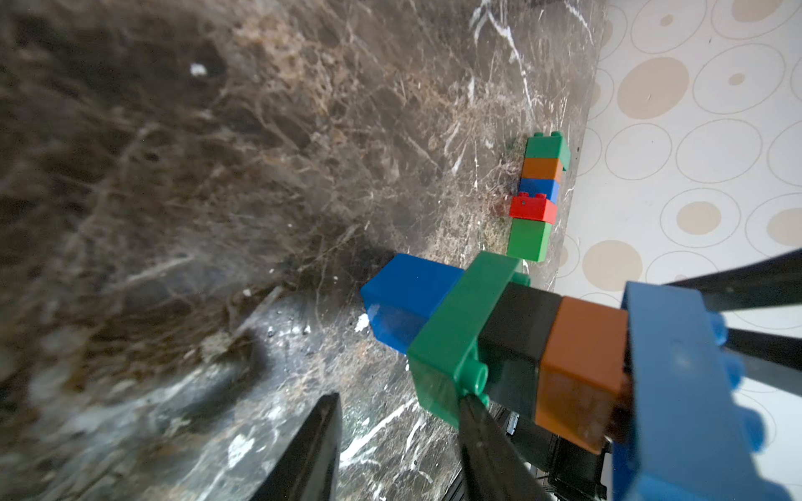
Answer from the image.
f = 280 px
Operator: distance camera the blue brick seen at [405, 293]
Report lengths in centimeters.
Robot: It's roughly 12.3 centimeters from the lens.
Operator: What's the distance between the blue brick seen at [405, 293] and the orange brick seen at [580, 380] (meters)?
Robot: ~0.067 meters
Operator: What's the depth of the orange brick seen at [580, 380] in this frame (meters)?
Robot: It's roughly 0.079 meters from the lens.
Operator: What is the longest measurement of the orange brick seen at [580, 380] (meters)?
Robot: About 0.043 meters, I think.
